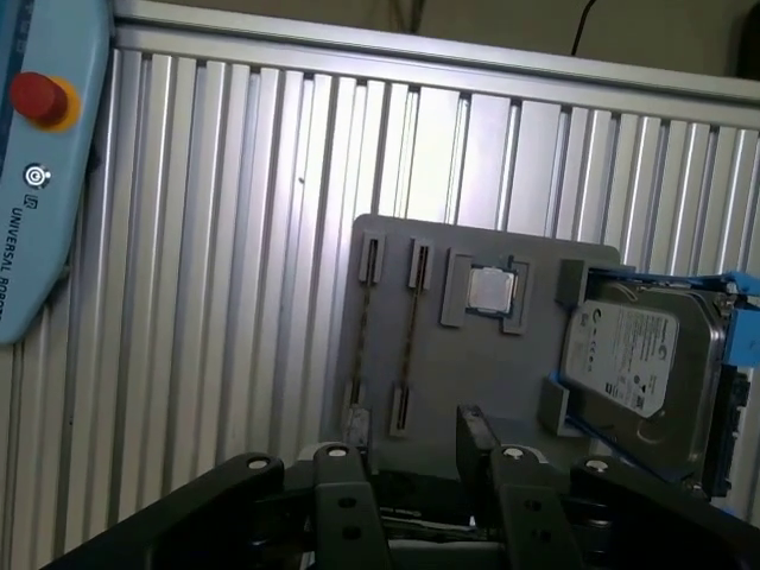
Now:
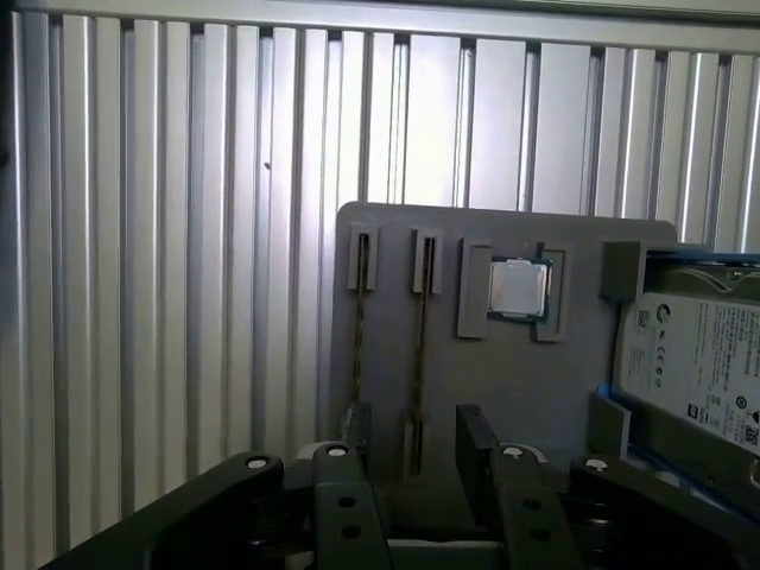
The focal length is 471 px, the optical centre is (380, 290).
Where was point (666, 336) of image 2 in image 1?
[597, 333]
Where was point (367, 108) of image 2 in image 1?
[383, 141]
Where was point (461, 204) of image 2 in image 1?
[451, 221]
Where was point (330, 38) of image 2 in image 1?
[358, 84]
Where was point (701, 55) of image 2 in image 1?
[647, 118]
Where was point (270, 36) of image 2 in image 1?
[311, 80]
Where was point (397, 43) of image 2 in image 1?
[410, 92]
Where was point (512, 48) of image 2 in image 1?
[499, 102]
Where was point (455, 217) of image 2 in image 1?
[445, 231]
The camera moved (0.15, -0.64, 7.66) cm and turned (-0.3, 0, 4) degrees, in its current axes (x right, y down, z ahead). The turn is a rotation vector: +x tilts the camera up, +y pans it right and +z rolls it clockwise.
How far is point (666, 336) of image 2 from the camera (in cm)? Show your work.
Match in image 1: (597, 333)
Lens distortion: small
With the camera's turn undone = (597, 333) rotated by (0.3, 0, -4) degrees = (599, 315)
Shift in x = 599 - 666 = -67 px
Pixels from centre = 599 - 380 = 219 px
Depth = (focal length × move right - pixels from centre × move ahead) / shift = (471 × 0.15 - 219 × 7.66) / (-67) = (70.65 - 1677.54) / (-67) = -1606.89 / (-67) = 24.0 cm
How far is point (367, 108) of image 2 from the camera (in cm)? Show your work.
Match in image 1: (383, 141)
Lens distortion: small
With the camera's turn undone = (383, 141) rotated by (0.3, 0, -4) degrees = (373, 138)
Shift in y = 138 - 108 = 30 px
Pixels from centre = 138 - 290 = -152 px
Depth = (focal length × move down - pixels from centre × move ahead) / shift = (471 × (-0.64) - (-152) × 7.66) / 30 = (-301.44 - (-1164.32)) / 30 = 862.88 / 30 = 28.8 cm
